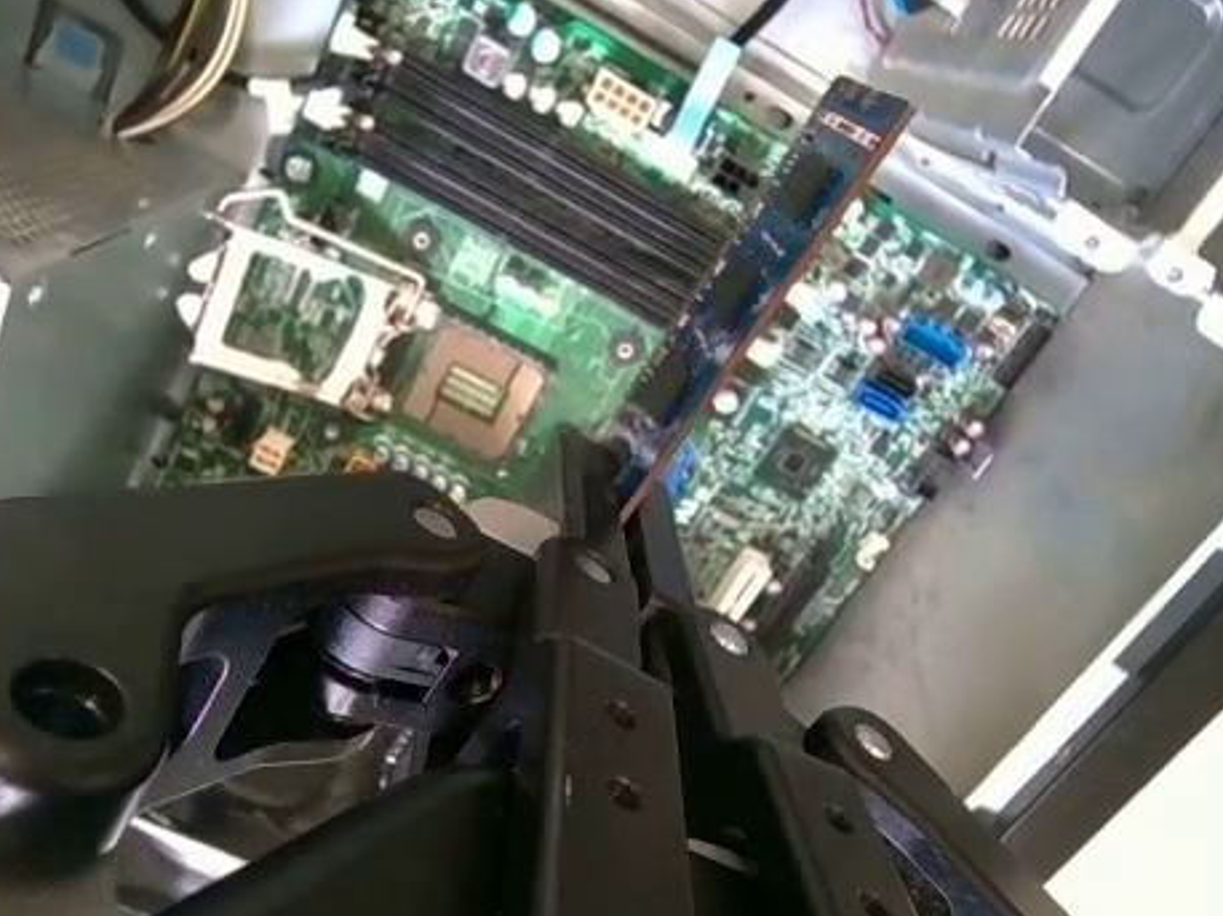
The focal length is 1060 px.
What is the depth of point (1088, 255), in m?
0.195
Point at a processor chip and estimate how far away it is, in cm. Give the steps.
Location: (473, 391)
Edge pixels: (420, 365), (528, 419)
Size in the image = √((528 − 420)² + (419 − 365)²) = 121 px
True size ≈ 4.1 cm
Depth = focal length × true size ÷ size in the image = 1060 × 4.1 ÷ 121 = 35.9 cm
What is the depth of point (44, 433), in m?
0.268
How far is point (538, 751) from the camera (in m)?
0.085
